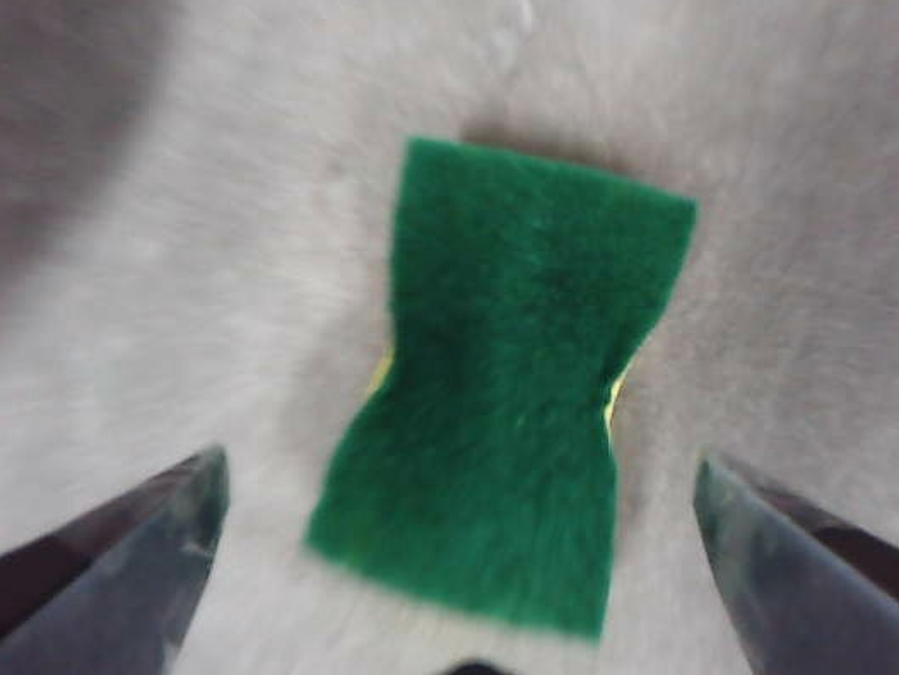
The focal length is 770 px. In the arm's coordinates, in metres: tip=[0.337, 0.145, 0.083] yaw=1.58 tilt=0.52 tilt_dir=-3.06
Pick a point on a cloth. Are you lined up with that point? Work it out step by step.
Cloth: at (511, 381)
Where the gripper would land: (466, 459)
Gap right in the picture ~ 0.009 m
Gap up in the picture ~ 0.017 m
Picture right, in the arm's axes = (cos(yaw), sin(yaw)) = (cos(1.58), sin(1.58)) = (-0.009, 1.000)
Picture up, in the arm's axes = (-sin(yaw), cos(yaw)) = (-1.000, -0.009)
Move = gap right * picture right + gap up * picture up = 0.009 * (-0.009, 1.000) + 0.017 * (-1.000, -0.009) = (-0.017, 0.009) m
New position = tip + move = (0.337, 0.145) + (-0.017, 0.009) = (0.320, 0.154) m
Distance to move = sqrt((-0.017)**2 + 0.009**2) = 0.019 m
Lined up (within 0.02 m)? 0.019 < 0.02, so yes
